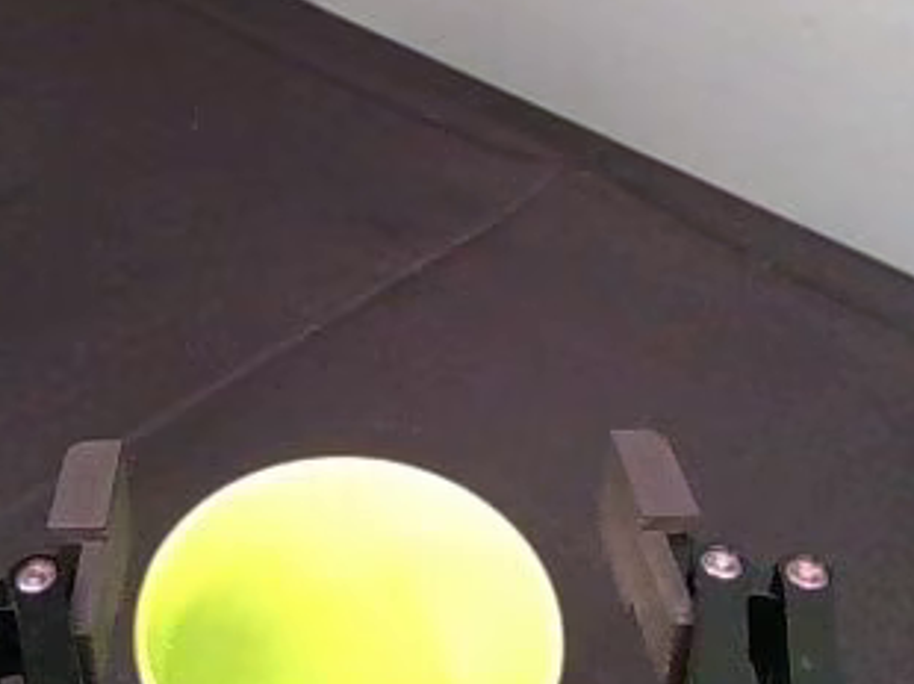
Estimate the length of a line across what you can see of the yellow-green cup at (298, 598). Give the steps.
Physical size ~ 6.4 cm
Edges: (136, 612), (551, 578)
Apparent size = sqrt((551 - 136)**2 + (612 - 578)**2) = 416 px
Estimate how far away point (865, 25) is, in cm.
66.6
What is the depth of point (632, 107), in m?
0.824
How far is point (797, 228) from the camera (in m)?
0.437
